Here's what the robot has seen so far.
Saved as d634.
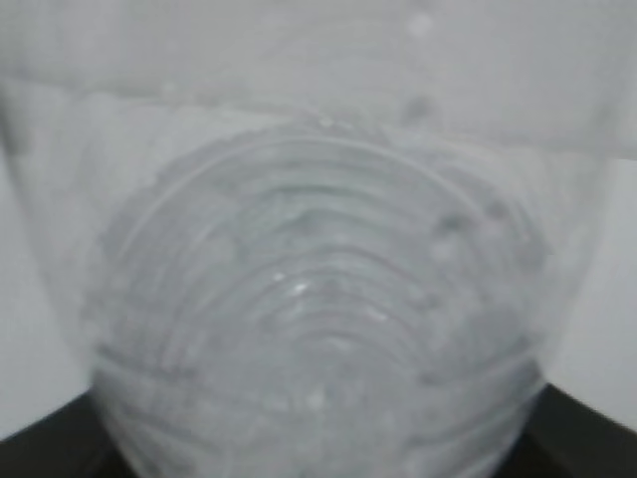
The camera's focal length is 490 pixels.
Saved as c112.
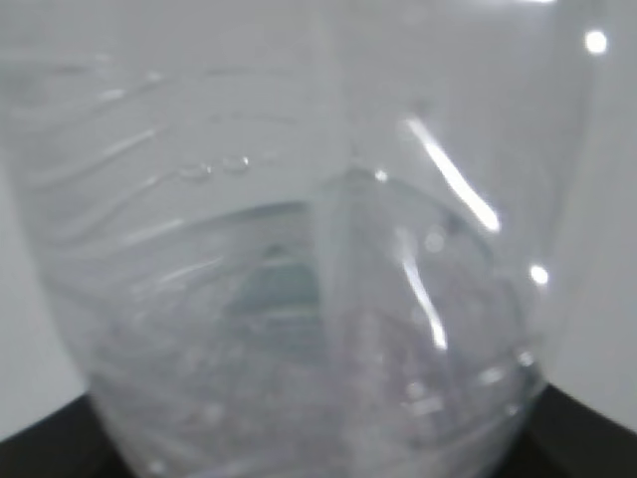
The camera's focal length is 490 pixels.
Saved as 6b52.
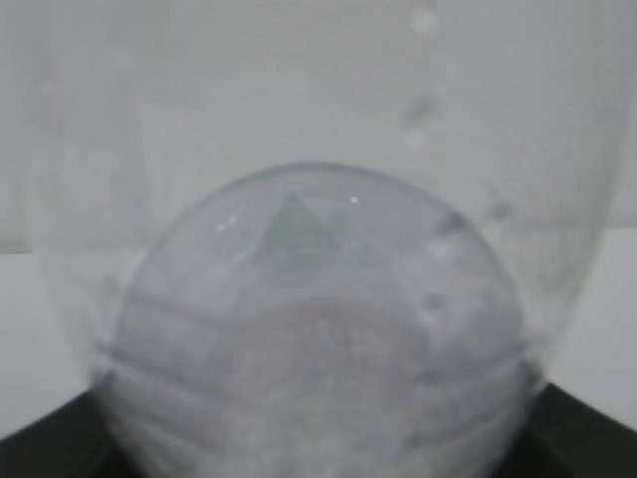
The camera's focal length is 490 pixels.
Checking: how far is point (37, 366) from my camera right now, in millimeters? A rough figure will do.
255 mm
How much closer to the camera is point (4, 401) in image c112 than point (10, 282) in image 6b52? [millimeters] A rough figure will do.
137 mm
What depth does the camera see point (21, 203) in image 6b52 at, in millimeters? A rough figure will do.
333 mm
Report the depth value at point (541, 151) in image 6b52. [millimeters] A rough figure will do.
348 mm
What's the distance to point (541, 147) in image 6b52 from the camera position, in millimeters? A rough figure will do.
348 mm
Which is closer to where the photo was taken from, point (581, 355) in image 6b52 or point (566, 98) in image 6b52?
point (581, 355) in image 6b52
